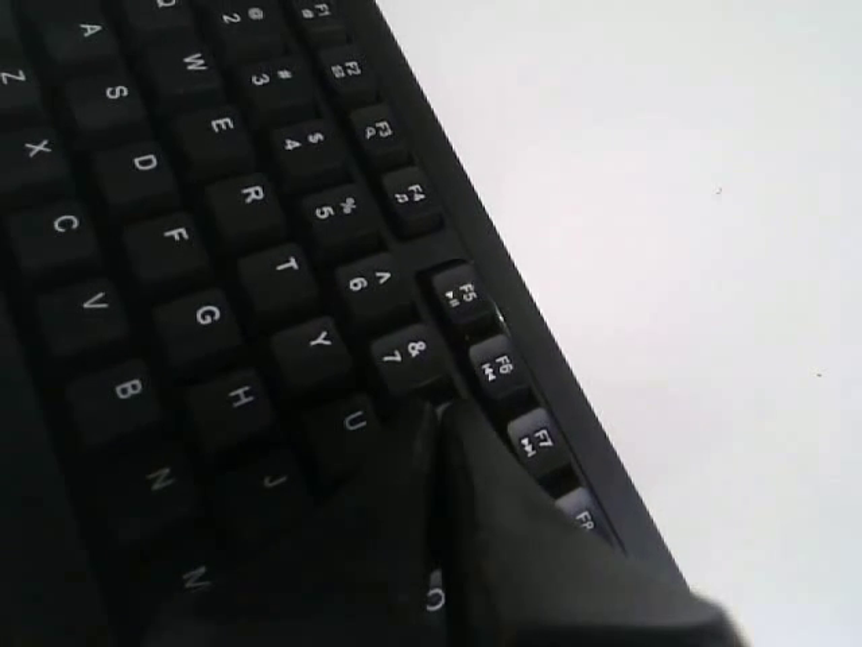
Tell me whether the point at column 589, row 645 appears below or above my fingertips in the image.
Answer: Below
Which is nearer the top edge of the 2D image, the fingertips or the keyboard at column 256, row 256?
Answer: The keyboard at column 256, row 256
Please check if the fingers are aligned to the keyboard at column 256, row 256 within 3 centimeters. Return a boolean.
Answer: False
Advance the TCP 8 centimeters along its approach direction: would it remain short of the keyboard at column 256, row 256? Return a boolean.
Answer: False
